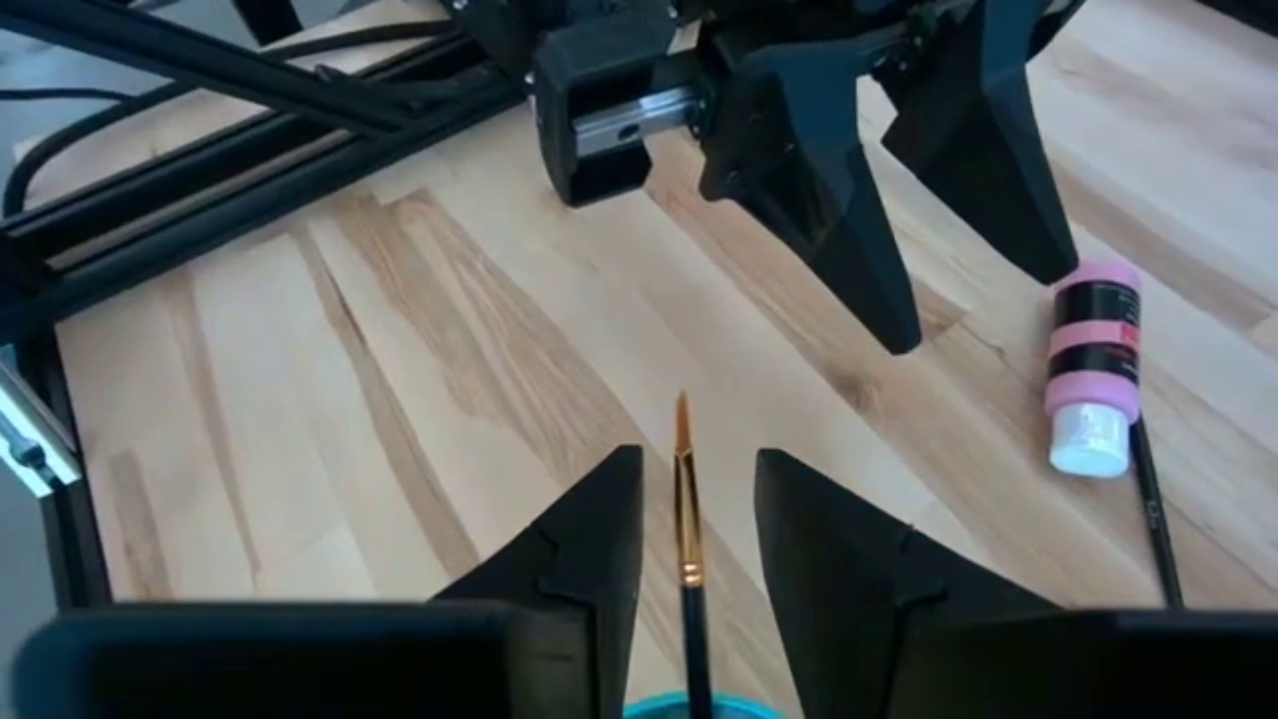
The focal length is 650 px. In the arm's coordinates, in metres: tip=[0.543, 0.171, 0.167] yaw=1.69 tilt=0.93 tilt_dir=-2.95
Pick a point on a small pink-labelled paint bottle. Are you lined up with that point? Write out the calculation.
Small pink-labelled paint bottle: pixel (1093, 348)
Where the gripper would land if lowered vertically: (710, 644)
Error right in the picture: about 0.168 m
Error up in the picture: about 0.111 m
Picture right, in the arm's axes = (cos(yaw), sin(yaw)) = (cos(1.69), sin(1.69)) = (-0.119, 0.993)
Picture up, in the arm's axes = (-sin(yaw), cos(yaw)) = (-0.993, -0.119)
Move = error right * picture right + error up * picture up = 0.168 * (-0.119, 0.993) + 0.111 * (-0.993, -0.119) = (-0.130, 0.154) m
Target = tip + move = (0.543, 0.171) + (-0.130, 0.154) = (0.413, 0.325) m
Distance to move = sqrt((-0.130)^2 + 0.154^2) = 0.202 m
Lined up (within 0.02 m)? 0.202 >= 0.02, so no
